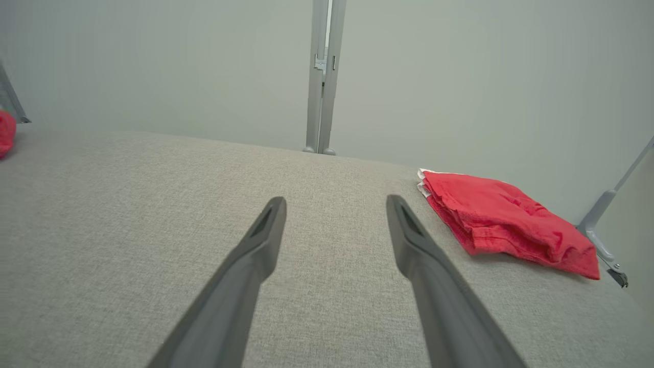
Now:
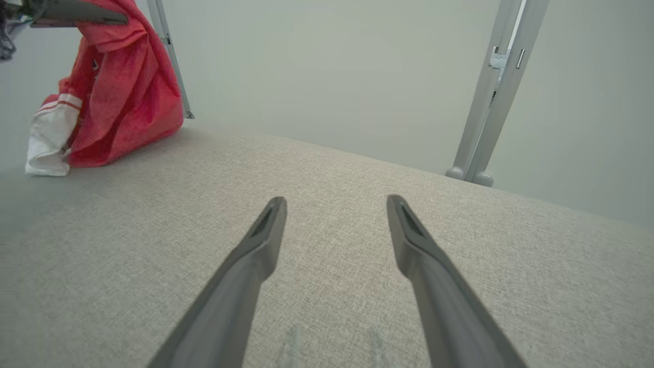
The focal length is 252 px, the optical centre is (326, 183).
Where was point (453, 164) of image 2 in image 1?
[306, 144]
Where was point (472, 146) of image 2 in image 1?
[316, 129]
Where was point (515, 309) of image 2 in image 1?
[293, 204]
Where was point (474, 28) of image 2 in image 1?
[299, 39]
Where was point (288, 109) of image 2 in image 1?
[151, 107]
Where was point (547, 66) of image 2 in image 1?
[351, 68]
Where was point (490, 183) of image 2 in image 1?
[333, 155]
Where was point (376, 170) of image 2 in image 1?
[226, 148]
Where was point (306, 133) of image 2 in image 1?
[175, 129]
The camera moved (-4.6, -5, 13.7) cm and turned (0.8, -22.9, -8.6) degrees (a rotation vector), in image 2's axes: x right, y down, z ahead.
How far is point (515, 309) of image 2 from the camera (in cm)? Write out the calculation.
Match in image 1: (293, 204)
Lens distortion: small
Without the rotation = (293, 204) rotated by (-0.8, 22.9, 8.6) degrees = (392, 211)
Parallax in x = 392 - 515 = -123 px
Pixels from centre = 392 - 326 = 66 px
Depth = (focal length * move right - pixels from centre * move ahead) / parallax = (252 * (-4.6) - 66 * 13.7) / (-123) = (-1159.2 - 904.2) / (-123) = -2063.4 / (-123) = 16.8 cm
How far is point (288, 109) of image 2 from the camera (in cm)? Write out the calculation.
Match in image 1: (151, 107)
Lens distortion: small
Without the rotation = (151, 107) rotated by (-0.8, 22.9, 8.6) degrees = (283, 108)
Parallax in x = 283 - 288 = -5 px, too small to triangulate
Depth by eye ≈ 76.8 cm
